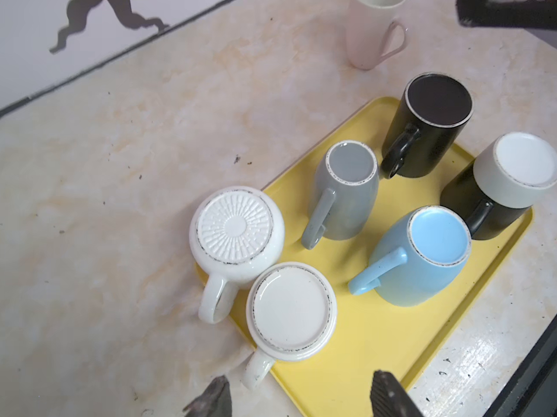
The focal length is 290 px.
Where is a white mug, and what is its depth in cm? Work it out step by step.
Location: (365, 32)
Endpoints: (346, 25), (403, 25)
Span in the image = 403 - 346 = 57 px
Actual span ≈ 8.2 cm
Distance from the camera = focal length · actual span / span in the image = 290 · 8.2 / 57 = 41.7 cm
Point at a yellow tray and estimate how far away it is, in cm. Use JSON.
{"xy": [386, 336], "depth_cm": 32.6}
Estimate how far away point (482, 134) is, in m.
0.443
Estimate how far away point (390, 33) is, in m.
0.428
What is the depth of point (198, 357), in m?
0.318
